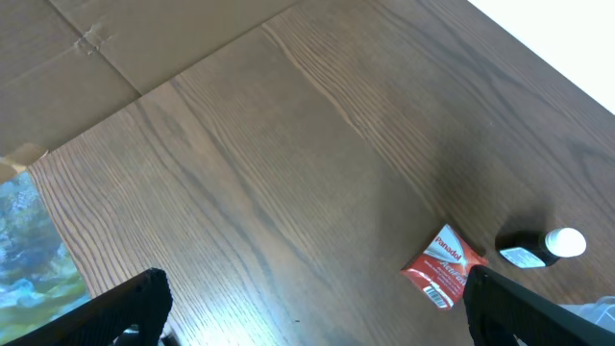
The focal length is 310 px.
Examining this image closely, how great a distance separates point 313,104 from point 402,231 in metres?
0.246

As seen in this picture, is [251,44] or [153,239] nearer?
[153,239]

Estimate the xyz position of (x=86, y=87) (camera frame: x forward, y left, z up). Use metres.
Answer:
(0.538, 0.388, 0.149)

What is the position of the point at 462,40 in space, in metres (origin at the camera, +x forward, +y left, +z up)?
(0.562, -0.277, 0.241)

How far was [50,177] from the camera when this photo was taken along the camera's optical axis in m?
0.486

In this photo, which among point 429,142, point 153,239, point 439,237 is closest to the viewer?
point 439,237

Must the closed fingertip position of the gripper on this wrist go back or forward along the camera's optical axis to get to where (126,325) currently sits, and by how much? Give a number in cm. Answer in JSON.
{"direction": "back", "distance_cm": 1.9}

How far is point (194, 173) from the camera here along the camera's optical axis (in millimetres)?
483

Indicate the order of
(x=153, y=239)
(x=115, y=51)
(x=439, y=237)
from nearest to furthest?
(x=439, y=237), (x=153, y=239), (x=115, y=51)

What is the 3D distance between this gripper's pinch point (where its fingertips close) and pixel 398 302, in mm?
370

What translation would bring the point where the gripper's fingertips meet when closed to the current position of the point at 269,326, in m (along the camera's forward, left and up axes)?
(0.314, 0.052, -0.168)

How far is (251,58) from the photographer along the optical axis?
554 millimetres

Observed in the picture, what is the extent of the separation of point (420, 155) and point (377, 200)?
103mm

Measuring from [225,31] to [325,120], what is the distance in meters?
0.260

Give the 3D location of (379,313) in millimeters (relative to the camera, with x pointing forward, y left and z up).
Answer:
(412, -92, -186)

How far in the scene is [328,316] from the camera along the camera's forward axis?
412 millimetres

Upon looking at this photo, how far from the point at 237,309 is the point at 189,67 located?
0.410m

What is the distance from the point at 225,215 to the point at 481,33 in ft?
1.819

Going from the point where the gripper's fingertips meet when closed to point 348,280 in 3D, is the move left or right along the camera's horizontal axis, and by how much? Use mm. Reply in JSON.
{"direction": "right", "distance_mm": 54}

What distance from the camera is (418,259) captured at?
40.4 centimetres

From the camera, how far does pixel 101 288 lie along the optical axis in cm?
42.9

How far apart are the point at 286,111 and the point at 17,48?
1.702ft

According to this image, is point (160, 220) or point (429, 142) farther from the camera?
point (429, 142)

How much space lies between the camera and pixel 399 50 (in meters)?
0.556

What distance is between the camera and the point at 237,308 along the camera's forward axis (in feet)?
1.367

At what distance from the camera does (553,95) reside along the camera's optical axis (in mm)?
520

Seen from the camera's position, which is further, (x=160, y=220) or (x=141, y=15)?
(x=141, y=15)
